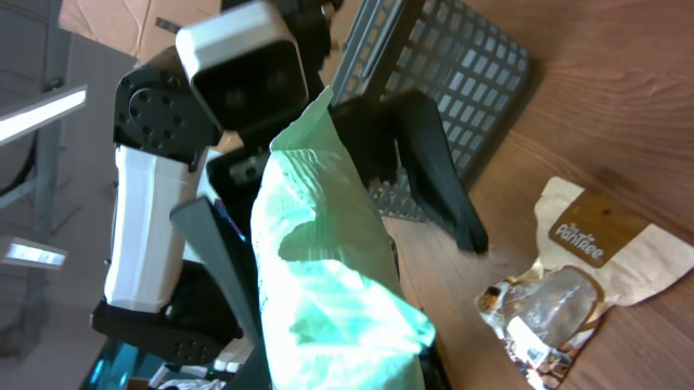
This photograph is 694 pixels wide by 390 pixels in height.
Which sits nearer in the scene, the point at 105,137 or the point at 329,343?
the point at 329,343

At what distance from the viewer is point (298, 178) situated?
8.5 centimetres

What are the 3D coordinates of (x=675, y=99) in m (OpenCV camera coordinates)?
(0.351, -0.100, 0.370)

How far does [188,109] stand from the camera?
0.23 meters

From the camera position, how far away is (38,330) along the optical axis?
3.95m

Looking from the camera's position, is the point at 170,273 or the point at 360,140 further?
the point at 170,273

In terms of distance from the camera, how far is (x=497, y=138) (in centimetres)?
59.5

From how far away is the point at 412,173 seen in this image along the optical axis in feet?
0.60

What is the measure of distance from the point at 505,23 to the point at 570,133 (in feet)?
1.14

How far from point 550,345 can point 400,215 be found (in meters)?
0.32

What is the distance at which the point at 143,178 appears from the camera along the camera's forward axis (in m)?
0.26

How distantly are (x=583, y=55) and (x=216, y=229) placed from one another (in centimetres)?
56.7

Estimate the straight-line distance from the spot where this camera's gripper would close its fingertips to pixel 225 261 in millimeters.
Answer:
74

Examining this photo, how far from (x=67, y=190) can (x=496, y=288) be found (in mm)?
4327

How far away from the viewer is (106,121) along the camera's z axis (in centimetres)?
331.5

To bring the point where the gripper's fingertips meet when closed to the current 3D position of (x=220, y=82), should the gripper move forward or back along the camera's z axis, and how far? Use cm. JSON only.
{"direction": "forward", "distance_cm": 4.3}

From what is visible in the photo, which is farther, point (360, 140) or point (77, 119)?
point (77, 119)

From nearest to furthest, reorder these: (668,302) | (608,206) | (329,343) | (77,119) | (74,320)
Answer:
1. (329,343)
2. (668,302)
3. (608,206)
4. (77,119)
5. (74,320)

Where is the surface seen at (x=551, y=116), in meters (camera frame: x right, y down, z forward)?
(0.308, -0.114, 0.519)

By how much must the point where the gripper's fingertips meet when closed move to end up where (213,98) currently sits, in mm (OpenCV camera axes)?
(-53, -74, 48)

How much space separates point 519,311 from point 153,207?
0.40 meters

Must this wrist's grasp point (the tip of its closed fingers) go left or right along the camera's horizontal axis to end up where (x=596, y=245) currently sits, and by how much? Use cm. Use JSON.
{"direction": "right", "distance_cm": 25.3}

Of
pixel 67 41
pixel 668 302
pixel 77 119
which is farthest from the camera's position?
pixel 77 119

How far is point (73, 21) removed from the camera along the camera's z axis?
2.607ft

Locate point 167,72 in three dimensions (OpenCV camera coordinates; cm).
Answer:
(-11.6, -7.9, 22.9)

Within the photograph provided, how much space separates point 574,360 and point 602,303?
75 millimetres

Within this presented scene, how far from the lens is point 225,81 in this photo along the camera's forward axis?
0.455 feet
